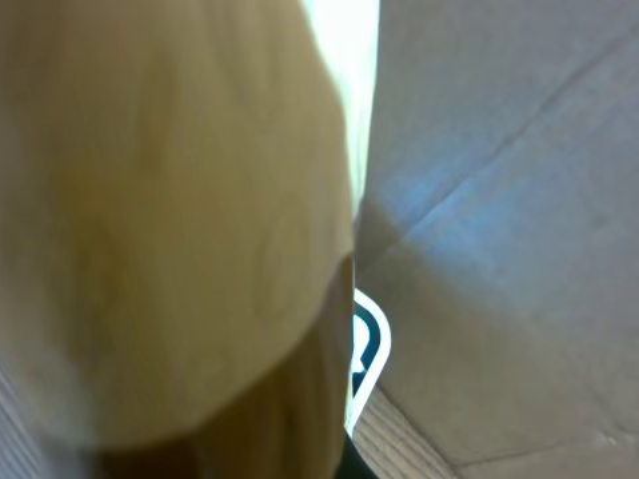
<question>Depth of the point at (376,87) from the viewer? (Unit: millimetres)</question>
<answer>Maybe 214 millimetres.</answer>
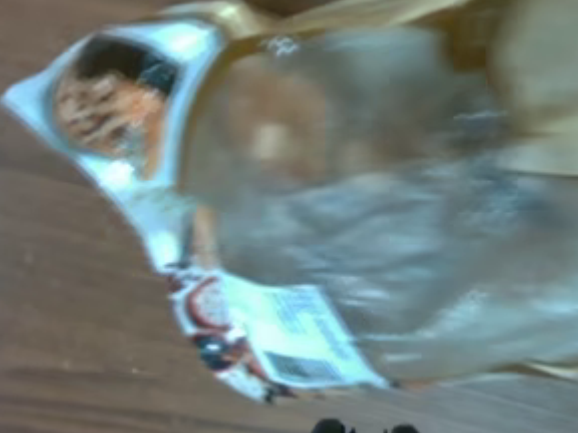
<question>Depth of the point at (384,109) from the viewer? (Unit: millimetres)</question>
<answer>Maybe 156 millimetres.</answer>
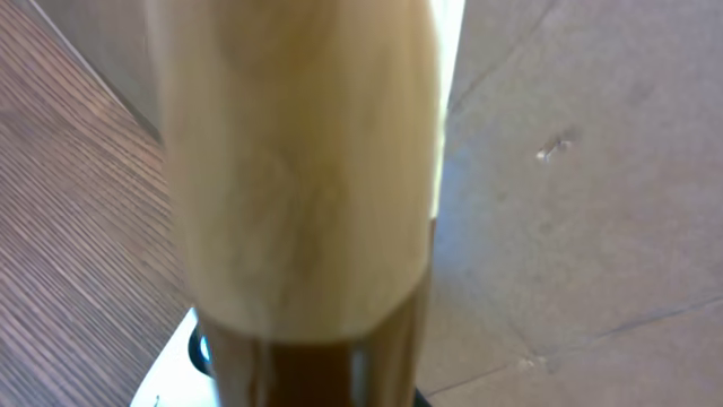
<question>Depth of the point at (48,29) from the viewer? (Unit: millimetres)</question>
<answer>Maybe 355 millimetres.</answer>
